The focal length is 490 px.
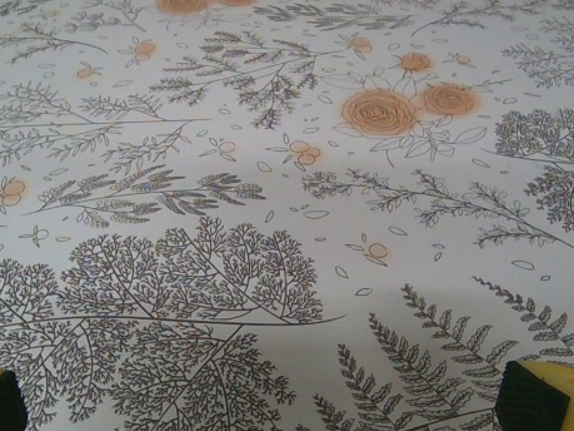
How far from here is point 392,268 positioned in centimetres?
20.5

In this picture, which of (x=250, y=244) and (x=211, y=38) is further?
(x=211, y=38)

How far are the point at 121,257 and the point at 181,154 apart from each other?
66 mm

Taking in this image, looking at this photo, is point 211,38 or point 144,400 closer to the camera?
point 144,400

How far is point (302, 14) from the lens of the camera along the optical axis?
0.339 meters

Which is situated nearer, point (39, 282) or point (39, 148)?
point (39, 282)

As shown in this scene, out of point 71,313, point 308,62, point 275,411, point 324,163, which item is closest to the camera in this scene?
point 275,411

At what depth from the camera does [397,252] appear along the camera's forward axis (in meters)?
0.210

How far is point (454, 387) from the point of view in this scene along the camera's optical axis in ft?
0.571

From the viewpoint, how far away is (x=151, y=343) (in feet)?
0.596

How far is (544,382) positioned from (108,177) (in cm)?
20.6

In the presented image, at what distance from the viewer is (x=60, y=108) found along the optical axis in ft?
0.887

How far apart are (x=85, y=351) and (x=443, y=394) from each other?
0.129 m

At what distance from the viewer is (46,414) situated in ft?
0.538

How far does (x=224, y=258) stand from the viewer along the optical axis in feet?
0.678

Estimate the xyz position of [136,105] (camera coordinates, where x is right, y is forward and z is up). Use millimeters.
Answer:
(-86, 273, 63)

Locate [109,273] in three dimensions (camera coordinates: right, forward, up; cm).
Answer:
(-7.5, 20.1, -2.4)

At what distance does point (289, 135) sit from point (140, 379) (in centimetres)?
14.1

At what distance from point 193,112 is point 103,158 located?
5.6 centimetres

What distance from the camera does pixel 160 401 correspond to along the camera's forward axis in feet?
0.551

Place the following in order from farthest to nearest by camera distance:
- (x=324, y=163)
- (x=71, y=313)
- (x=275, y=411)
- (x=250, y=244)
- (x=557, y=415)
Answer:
(x=324, y=163) > (x=250, y=244) > (x=71, y=313) > (x=275, y=411) > (x=557, y=415)

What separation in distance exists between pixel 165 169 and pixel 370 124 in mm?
111

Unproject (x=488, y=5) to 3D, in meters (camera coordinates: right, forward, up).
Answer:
(0.141, 0.347, 0.148)
